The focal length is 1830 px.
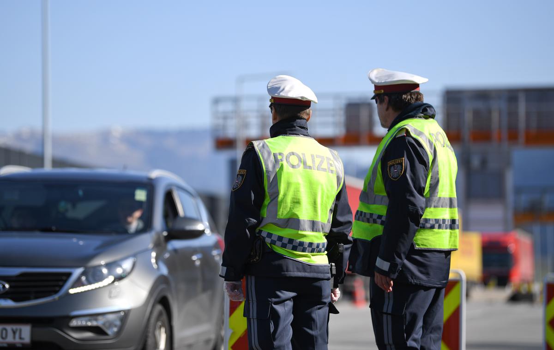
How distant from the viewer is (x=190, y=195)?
59.7 ft

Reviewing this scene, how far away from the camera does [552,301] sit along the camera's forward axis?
1661cm

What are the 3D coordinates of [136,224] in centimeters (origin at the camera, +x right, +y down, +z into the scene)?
(-114, 40, 1487)

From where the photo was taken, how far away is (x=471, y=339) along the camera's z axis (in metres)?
27.6

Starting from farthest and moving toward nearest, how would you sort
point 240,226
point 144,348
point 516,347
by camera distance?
point 516,347 > point 144,348 > point 240,226

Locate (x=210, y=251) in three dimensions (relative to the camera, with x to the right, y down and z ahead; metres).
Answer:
(-0.63, 0.73, 17.37)

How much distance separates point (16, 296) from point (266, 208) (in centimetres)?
352

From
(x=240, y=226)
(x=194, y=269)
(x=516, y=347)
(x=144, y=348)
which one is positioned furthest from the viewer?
(x=516, y=347)

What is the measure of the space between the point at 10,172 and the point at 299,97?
6.98 m

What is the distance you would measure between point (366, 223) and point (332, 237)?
0.25 m

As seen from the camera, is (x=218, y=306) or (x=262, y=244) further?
(x=218, y=306)

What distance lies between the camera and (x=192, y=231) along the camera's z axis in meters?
14.6

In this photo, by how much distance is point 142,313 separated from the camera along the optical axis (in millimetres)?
13187

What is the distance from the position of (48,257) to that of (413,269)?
12.5ft

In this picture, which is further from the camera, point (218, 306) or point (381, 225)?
point (218, 306)

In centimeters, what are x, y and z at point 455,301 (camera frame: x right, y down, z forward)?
(129, 91, 1323)

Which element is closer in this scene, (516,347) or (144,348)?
(144,348)

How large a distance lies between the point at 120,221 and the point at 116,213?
227 millimetres

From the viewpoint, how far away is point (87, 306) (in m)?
12.5

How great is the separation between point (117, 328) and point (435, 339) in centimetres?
327

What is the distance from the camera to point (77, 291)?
12531mm

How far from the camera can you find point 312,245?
31.0 ft

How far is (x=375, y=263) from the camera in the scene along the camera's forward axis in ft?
32.3
